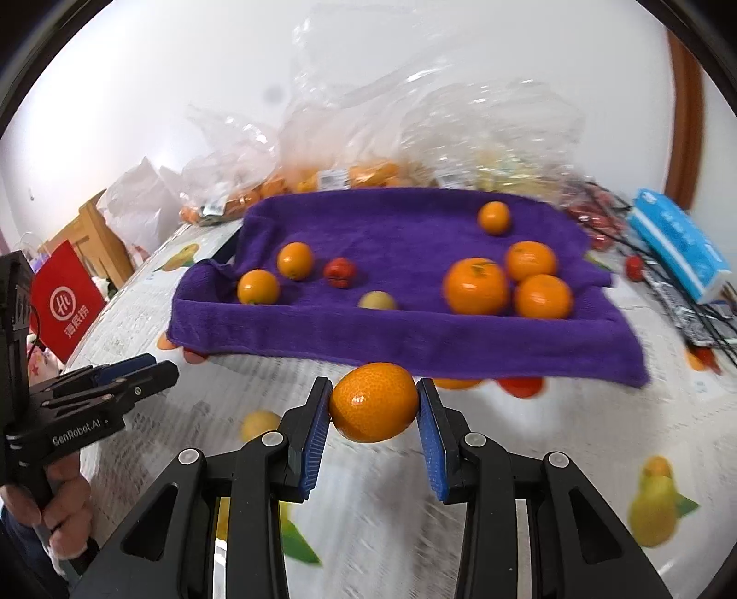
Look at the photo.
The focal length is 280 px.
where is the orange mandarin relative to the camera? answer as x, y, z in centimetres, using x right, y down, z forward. (0.0, 3.3, 10.1)
